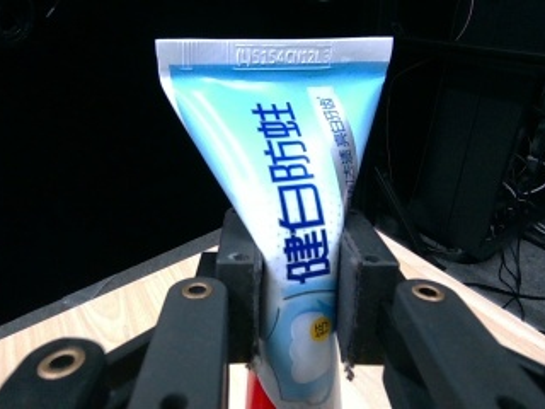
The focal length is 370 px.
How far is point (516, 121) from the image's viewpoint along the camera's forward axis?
106.5 cm

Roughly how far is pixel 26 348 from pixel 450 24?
48.59 inches

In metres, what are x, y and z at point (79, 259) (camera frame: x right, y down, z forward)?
(-0.501, 0.143, 0.933)

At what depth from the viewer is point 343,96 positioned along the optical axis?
9.1 centimetres

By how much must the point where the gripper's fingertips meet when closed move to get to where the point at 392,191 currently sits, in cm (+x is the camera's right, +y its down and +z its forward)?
(43.6, -5.4, 127.1)

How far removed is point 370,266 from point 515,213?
1.533 metres

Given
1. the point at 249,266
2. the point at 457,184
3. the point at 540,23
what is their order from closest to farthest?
the point at 249,266
the point at 540,23
the point at 457,184

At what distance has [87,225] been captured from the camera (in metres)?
0.911

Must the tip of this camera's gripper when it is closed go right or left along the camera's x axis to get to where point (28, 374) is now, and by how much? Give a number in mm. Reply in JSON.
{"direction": "left", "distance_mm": 38}

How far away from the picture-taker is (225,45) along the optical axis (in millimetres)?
85

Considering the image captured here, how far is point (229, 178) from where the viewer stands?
0.082 m

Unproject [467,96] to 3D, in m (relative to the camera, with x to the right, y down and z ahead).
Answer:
(0.577, -0.321, 1.120)

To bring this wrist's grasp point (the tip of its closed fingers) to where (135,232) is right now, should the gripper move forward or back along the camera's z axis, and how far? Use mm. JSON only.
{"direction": "forward", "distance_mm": 887}

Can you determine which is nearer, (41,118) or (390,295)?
(390,295)

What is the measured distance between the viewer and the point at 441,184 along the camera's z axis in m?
1.294

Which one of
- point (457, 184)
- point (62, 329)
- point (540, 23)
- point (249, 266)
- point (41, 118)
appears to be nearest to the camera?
point (249, 266)

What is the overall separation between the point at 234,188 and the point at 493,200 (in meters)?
1.321

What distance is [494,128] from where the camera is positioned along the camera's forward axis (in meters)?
1.109

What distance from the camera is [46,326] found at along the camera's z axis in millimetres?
405

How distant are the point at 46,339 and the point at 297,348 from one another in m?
0.415

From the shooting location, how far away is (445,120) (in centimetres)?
119.5

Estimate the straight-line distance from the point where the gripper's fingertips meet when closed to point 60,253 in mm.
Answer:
955

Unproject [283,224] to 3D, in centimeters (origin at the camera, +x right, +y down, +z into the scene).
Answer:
(0.2, 0.4, 8.0)

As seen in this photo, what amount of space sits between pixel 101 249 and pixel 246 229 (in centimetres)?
99.1

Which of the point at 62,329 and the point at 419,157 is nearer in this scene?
the point at 62,329

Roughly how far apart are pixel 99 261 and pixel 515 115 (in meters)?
1.213

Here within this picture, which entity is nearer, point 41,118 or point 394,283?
point 394,283
